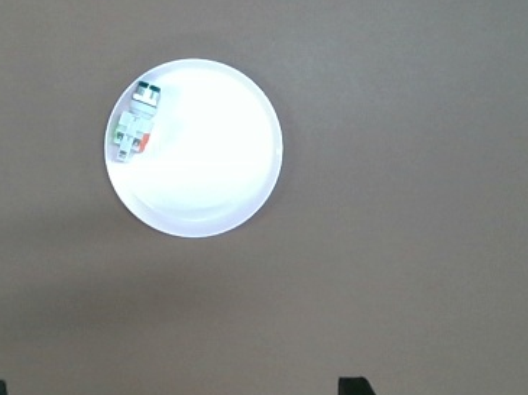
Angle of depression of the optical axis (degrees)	82°
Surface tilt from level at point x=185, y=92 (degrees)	3°
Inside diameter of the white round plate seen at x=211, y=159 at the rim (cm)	17 cm
